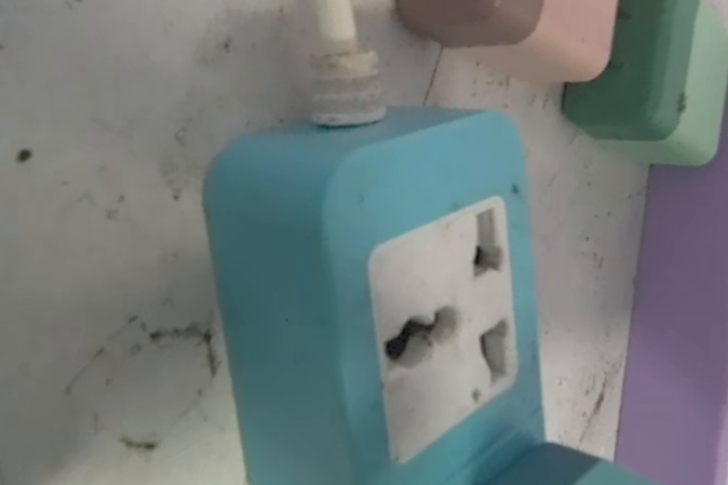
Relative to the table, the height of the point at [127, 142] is 0.0 centimetres.
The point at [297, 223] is 2.6 centimetres above the table.
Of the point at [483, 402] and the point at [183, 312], the point at [183, 312] is lower.
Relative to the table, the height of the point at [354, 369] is 3.1 centimetres.
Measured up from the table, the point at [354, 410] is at 3.1 centimetres.
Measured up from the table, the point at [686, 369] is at 1.9 centimetres.
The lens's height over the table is 10.9 centimetres.
